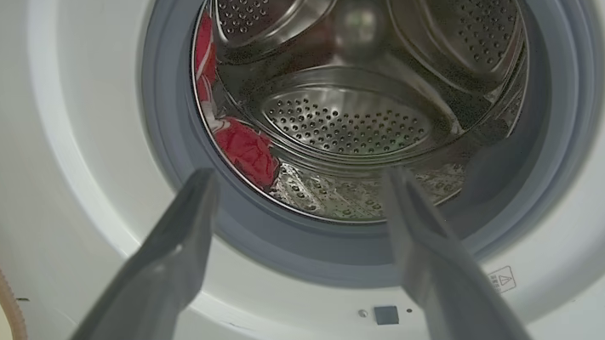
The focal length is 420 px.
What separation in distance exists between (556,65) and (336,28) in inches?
17.25

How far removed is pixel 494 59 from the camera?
2.029 feet

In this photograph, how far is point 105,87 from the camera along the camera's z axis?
348 mm

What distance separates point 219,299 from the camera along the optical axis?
0.44 metres

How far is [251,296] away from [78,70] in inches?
10.49

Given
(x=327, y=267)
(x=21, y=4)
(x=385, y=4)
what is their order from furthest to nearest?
(x=385, y=4), (x=327, y=267), (x=21, y=4)

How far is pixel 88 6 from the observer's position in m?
0.32

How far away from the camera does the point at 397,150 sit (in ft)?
2.54

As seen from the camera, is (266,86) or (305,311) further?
(266,86)

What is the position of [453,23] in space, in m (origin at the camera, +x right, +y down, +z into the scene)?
(0.226, -0.221, 0.619)

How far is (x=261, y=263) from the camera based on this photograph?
40.9cm

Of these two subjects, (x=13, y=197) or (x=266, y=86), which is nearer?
(x=13, y=197)

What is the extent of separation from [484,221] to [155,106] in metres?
0.29

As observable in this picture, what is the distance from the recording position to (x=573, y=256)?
353mm

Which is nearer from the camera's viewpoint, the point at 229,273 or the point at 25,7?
the point at 25,7

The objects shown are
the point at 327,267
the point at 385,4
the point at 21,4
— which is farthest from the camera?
the point at 385,4

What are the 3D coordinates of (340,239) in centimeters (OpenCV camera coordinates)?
(3.9, 7.1, 43.2)

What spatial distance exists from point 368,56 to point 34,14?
1.637 ft

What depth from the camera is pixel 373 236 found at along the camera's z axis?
42.7cm

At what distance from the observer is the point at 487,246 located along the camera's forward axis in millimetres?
364

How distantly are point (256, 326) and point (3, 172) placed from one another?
11.10 inches

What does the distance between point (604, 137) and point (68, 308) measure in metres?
0.54

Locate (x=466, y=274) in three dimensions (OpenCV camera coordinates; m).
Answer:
(0.029, 0.018, 0.073)
